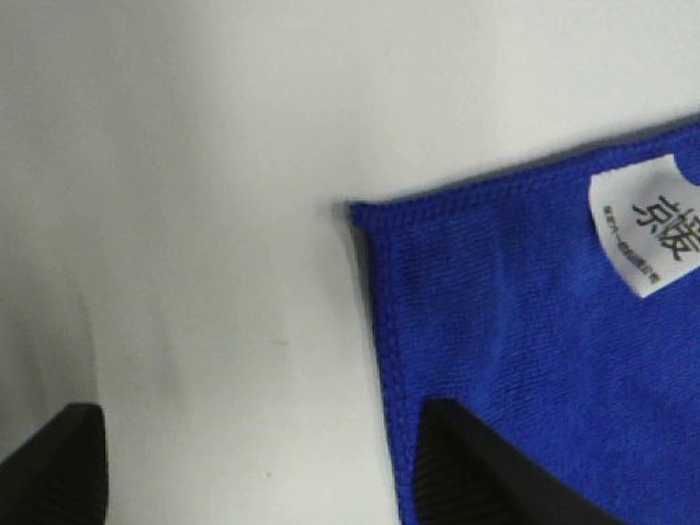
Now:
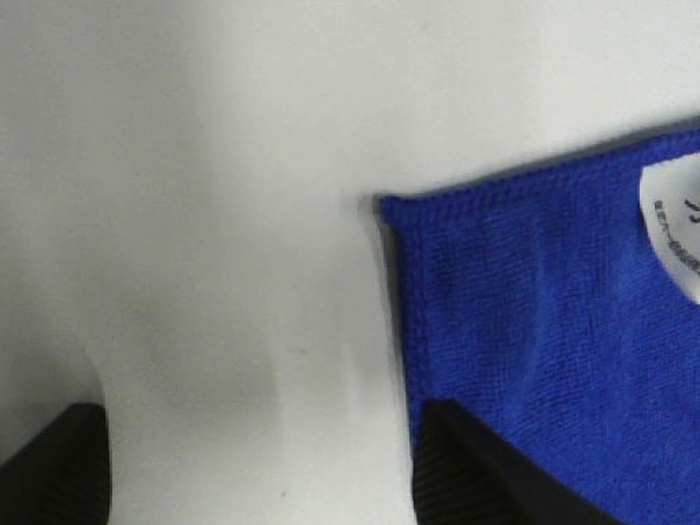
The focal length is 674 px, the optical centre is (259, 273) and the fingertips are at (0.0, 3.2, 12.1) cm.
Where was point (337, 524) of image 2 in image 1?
[319, 503]
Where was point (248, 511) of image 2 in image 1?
[237, 491]
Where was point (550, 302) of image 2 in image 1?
[510, 298]
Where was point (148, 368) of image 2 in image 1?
[144, 357]
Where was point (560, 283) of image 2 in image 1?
[520, 281]
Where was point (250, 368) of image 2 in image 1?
[237, 358]
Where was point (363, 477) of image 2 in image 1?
[342, 459]
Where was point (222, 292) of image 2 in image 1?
[211, 289]
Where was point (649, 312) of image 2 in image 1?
[606, 308]
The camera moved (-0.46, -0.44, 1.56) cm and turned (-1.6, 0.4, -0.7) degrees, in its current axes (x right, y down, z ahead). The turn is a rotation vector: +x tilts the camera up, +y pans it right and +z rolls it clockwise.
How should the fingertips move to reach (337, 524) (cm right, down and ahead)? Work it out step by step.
Match in image 1: (319, 503)
Lens distortion: small
Without the rotation = (319, 503) rotated by (1.6, -0.4, 0.7) degrees = (311, 483)
Parallax in y = 483 - 524 = -41 px
Pixels from centre = 483 - 273 = 210 px
Depth = (focal length × move down - pixels from centre × move ahead) / parallax = (674 × (-0.44) - 210 × 1.56) / (-41) = (-296.56 - 327.6) / (-41) = -624.16 / (-41) = 15.2 cm
Right of the camera = (x - centre x) × depth / focal length = (337 - 259) × 15.2 / 674 = 1.8 cm
Down from the camera = (y - centre y) × depth / focal length = (524 - 273) × 15.2 / 674 = 5.7 cm
From the fingertips = (right, down, depth) - fingertips = (1.8, 5.7, 15.2) - (0.0, 3.2, 12.1) = (1.8, 2.5, 3.1) cm
Would the fingertips close on that exact spot? no
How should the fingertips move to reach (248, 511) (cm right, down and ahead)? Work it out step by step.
Match in image 1: (237, 491)
Lens distortion: small
Without the rotation = (237, 491) rotated by (1.6, -0.4, 0.7) degrees = (230, 470)
Parallax in y = 470 - 511 = -41 px
Pixels from centre = 470 - 273 = 197 px
Depth = (focal length × move down - pixels from centre × move ahead) / parallax = (674 × (-0.44) - 197 × 1.56) / (-41) = (-296.56 - 307.32) / (-41) = -603.88 / (-41) = 14.7 cm
Right of the camera = (x - centre x) × depth / focal length = (248 - 259) × 14.7 / 674 = -0.2 cm
Down from the camera = (y - centre y) × depth / focal length = (511 - 273) × 14.7 / 674 = 5.2 cm
From the fingertips = (right, down, depth) - fingertips = (-0.2, 5.2, 14.7) - (0.0, 3.2, 12.1) = (-0.2, 2.0, 2.6) cm
Would the fingertips close on that exact spot? no
